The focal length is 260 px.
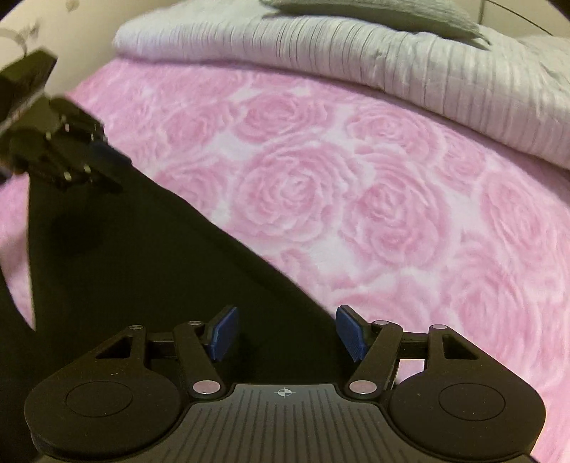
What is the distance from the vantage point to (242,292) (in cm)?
20.2

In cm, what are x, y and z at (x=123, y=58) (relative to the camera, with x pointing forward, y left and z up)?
(62.4, 53.9, 65.5)

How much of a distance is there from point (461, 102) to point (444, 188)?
0.14 m

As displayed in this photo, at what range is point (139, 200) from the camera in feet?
0.85

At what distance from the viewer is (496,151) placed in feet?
0.86

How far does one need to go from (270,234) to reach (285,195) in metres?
0.05

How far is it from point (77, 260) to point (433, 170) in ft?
1.33

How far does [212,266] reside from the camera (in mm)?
216

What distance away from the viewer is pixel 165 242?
0.23m

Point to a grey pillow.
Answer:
(373, 14)

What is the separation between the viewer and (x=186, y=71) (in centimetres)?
45.0

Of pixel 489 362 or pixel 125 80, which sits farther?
pixel 125 80

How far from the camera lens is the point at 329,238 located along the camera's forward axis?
228mm

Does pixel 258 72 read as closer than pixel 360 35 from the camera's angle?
No

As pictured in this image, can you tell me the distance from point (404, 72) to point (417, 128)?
86 millimetres

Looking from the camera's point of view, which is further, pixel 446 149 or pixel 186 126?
pixel 186 126

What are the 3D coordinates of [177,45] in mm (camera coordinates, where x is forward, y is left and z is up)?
(433, 230, 453)

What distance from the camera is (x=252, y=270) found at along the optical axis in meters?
0.21

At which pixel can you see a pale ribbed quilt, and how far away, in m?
[409, 71], 0.274 m
